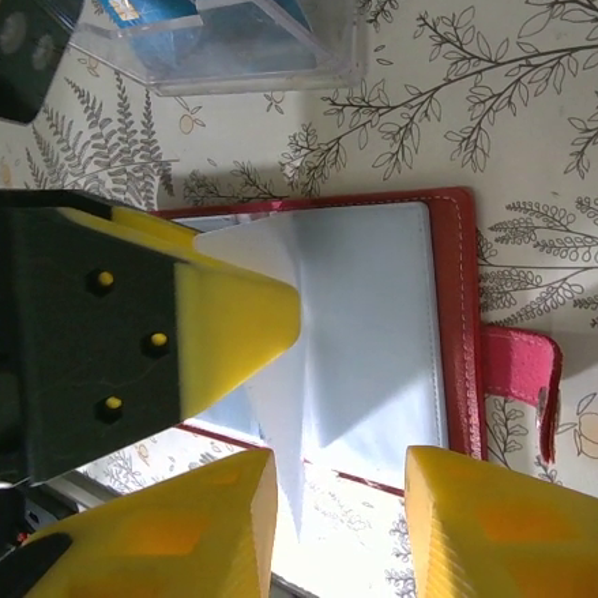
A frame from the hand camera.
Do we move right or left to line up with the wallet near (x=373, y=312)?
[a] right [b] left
[a] right
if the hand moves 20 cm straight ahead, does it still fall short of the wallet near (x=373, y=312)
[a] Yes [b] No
[b] No
